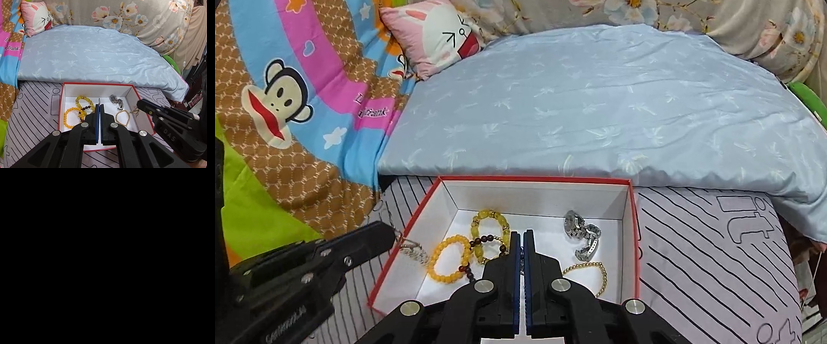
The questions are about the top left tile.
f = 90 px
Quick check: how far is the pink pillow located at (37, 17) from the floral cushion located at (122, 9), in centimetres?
Around 82.4 centimetres, point to point.
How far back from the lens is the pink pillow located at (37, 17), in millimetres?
It's roughly 447 millimetres from the lens.
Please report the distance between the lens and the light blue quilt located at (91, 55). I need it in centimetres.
It's about 44.7 centimetres away.
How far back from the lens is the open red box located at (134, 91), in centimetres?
Looks like 30.3 centimetres.
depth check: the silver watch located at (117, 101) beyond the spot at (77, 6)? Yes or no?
No
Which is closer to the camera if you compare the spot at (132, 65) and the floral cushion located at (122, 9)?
The closer one is the spot at (132, 65).
